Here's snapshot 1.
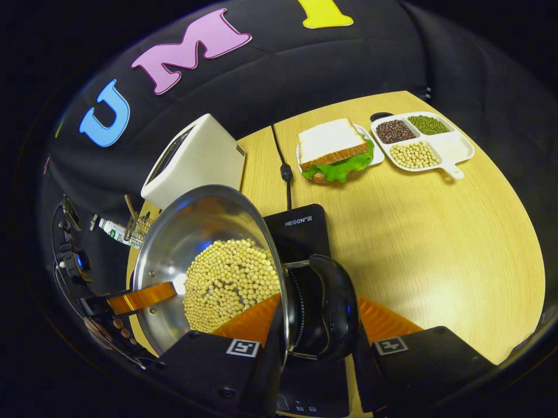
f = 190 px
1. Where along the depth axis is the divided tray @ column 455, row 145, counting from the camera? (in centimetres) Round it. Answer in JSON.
{"estimate_cm": 17}
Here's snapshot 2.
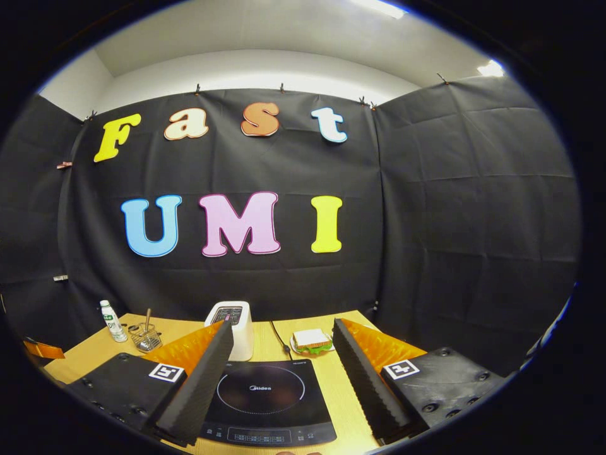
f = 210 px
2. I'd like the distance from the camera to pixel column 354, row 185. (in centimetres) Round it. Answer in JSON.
{"estimate_cm": 105}
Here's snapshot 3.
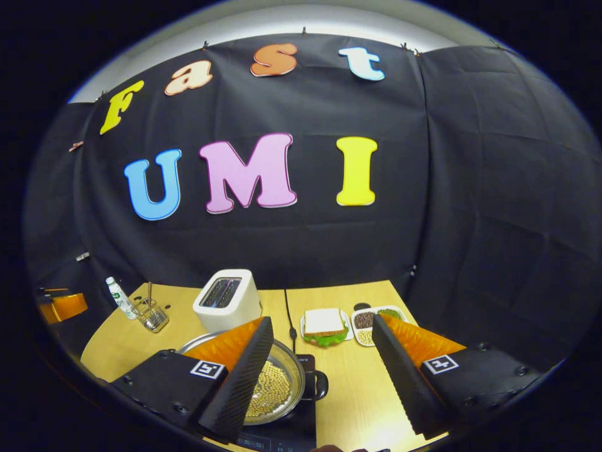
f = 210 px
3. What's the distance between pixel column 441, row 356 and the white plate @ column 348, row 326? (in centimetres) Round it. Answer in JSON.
{"estimate_cm": 48}
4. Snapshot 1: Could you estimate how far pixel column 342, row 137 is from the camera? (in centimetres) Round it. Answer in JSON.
{"estimate_cm": 25}
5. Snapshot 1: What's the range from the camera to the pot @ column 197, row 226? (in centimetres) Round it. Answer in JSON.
{"estimate_cm": 24}
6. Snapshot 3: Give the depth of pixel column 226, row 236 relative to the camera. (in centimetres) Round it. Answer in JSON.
{"estimate_cm": 77}
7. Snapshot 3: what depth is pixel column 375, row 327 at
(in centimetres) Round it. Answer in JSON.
{"estimate_cm": 12}
